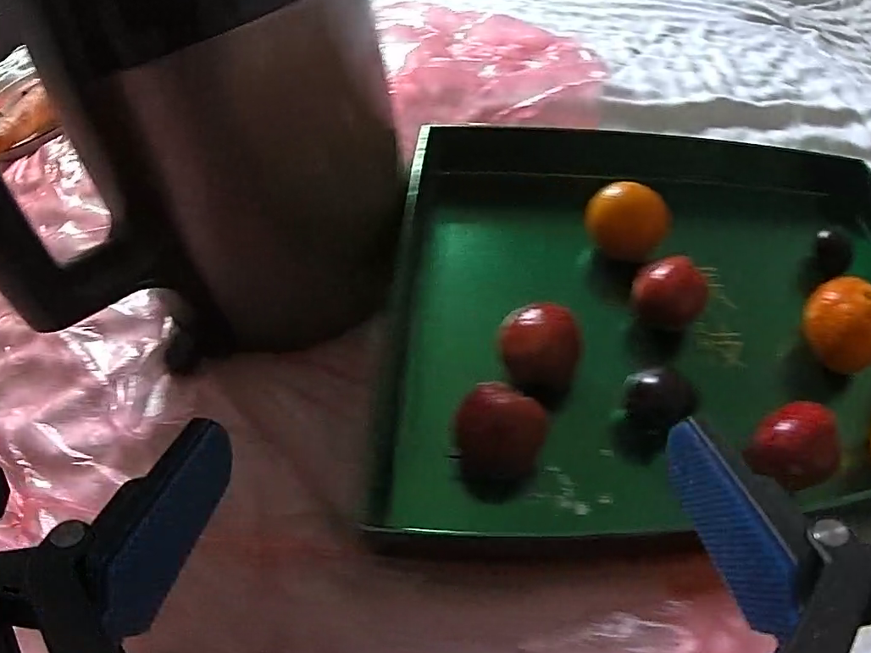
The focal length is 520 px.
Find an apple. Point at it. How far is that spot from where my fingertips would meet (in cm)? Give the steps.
Where the fingertips would meet: pixel (452, 412), depth ~ 12.9 cm
Apple: pixel (498, 425), depth ~ 16.6 cm
Forward = object depth - fingertip depth = 16.6 - 12.9 = 3.7 cm
Right of the fingertips ~ 1.5 cm
Down from the fingertips ~ 1.5 cm
Distance = sqrt(forward**2 + right**2 + down**2) = sqrt(3.7**2 + 1.5**2 + 1.5**2) = 4.3 cm
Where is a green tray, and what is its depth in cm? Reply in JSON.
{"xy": [494, 238], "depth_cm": 26.5}
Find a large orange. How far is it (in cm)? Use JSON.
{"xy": [846, 318], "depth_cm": 17.9}
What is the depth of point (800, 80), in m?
0.389
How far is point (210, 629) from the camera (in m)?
0.122
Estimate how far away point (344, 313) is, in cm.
23.4
